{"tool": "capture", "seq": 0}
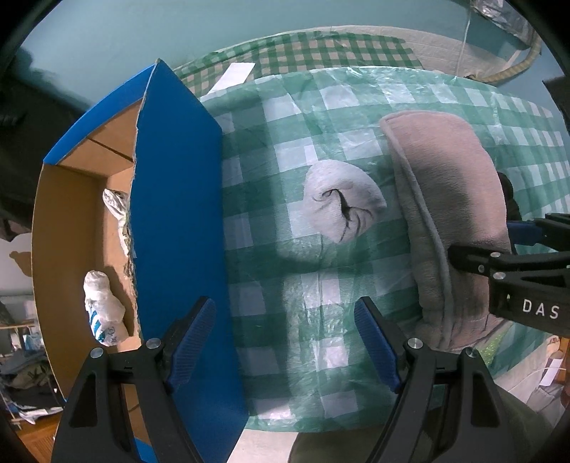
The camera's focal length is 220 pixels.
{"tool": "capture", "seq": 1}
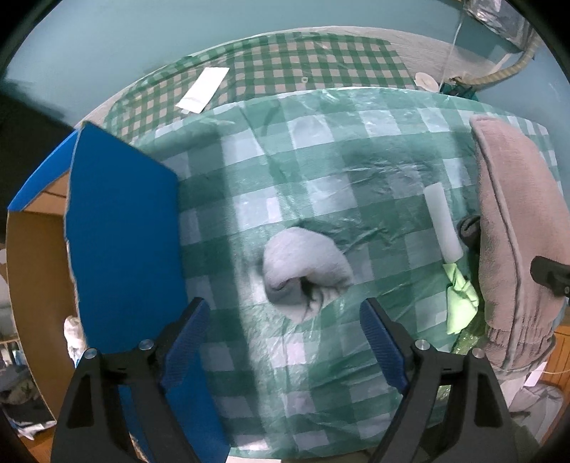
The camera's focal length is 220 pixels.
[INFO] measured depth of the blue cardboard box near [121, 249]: 10cm
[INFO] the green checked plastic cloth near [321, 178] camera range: 17cm
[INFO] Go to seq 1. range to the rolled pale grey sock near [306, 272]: 12cm
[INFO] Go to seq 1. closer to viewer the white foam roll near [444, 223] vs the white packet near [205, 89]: the white foam roll
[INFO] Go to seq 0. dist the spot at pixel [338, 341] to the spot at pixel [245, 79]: 76cm
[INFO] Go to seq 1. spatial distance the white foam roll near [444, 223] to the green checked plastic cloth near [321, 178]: 11cm
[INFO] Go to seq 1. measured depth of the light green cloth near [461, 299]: 13cm
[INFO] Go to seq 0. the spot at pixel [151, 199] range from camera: 9cm
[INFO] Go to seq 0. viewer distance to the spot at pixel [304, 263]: 18cm
